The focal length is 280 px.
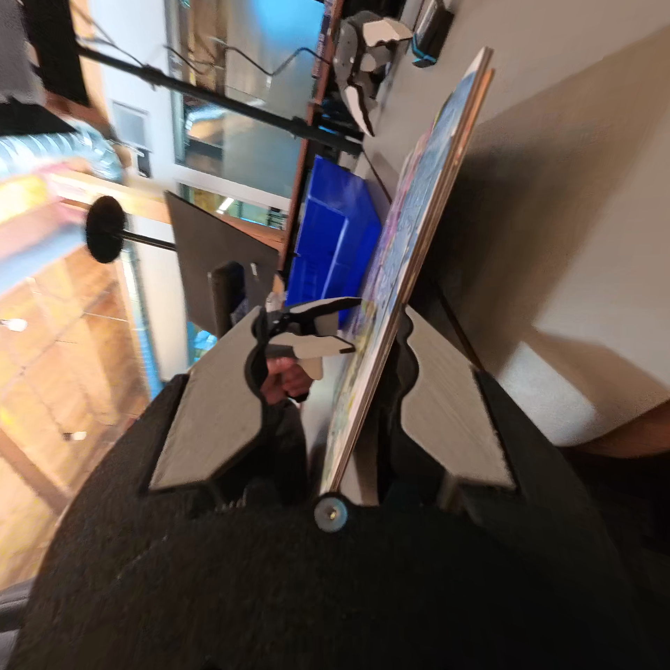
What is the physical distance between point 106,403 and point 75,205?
3390mm

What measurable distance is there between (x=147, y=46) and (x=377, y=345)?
14.437 ft

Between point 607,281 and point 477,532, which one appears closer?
point 477,532

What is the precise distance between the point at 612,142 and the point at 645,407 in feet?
0.325

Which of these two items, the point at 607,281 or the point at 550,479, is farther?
the point at 607,281

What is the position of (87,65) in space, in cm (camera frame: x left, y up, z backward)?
(250.2, 272.0, -284.0)

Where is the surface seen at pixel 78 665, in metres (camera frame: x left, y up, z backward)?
(0.033, -0.043, -0.036)

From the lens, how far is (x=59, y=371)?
3802 mm

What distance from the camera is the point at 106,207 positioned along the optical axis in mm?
1634

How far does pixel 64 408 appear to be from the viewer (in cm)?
404.0

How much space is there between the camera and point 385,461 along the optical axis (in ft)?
0.716

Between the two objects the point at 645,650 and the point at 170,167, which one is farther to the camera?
the point at 170,167

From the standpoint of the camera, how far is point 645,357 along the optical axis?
3.31 inches

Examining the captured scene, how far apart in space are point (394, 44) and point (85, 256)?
170.89 inches

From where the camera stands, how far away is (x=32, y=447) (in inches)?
133.49

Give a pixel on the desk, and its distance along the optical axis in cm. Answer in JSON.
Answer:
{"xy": [580, 181], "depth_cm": 11.6}

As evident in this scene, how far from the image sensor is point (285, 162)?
140.12 inches

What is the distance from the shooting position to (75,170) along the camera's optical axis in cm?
258.1
